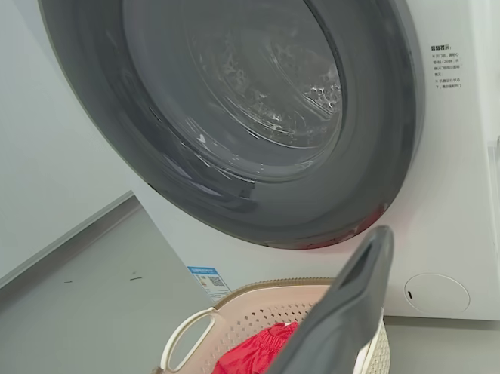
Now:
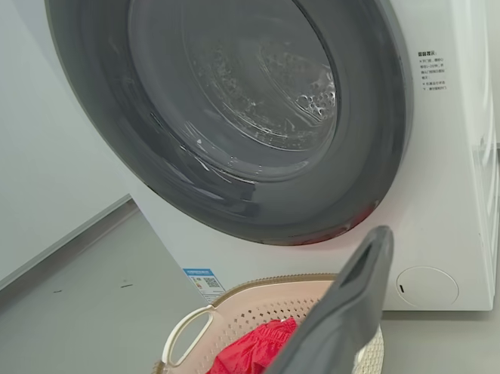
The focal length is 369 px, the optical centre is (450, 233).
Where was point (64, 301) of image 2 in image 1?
[74, 292]
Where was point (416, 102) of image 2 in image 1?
[428, 100]
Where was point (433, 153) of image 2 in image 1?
[446, 156]
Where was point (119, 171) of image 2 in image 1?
[121, 167]
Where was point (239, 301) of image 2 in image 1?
[242, 303]
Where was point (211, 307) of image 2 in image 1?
[213, 309]
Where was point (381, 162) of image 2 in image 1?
[388, 166]
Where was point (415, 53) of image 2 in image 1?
[427, 48]
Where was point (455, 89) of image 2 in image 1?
[470, 86]
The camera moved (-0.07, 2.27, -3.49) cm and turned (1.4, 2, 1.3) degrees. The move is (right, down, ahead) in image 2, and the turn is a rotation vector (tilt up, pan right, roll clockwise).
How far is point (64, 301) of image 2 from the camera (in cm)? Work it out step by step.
Match in image 1: (74, 292)
Lens distortion: too large to triangulate
Depth ~ 89.5 cm
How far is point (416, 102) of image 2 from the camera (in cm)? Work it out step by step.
Match in image 1: (428, 100)
Lens distortion: small
With the camera's turn undone = (428, 100) rotated by (-1.4, -2, -1.3) degrees = (412, 110)
Parallax in y = 110 - 102 = 8 px, too small to triangulate
Depth ~ 44.8 cm
